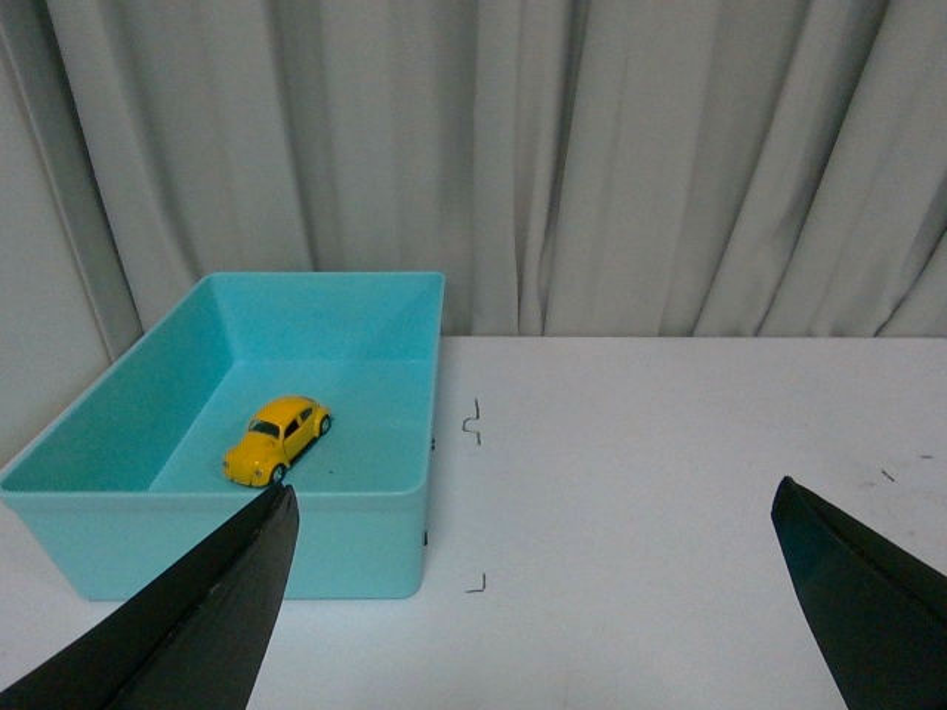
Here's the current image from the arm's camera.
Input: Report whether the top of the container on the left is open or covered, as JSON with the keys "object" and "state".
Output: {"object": "container", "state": "open"}
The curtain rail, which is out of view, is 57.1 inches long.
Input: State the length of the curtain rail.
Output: 57.1 inches
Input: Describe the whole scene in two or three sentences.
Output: A turquoise open-topped bin sits on the left of a white surface, with a small yellow toy car inside it. Pale grey curtains hang behind, and the right side of the surface is empty apart from a few dark marks. Two dark gripper fingers reach in from the lower corners.
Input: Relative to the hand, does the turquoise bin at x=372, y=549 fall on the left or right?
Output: left
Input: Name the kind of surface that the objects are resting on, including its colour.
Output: A plain white tabletop
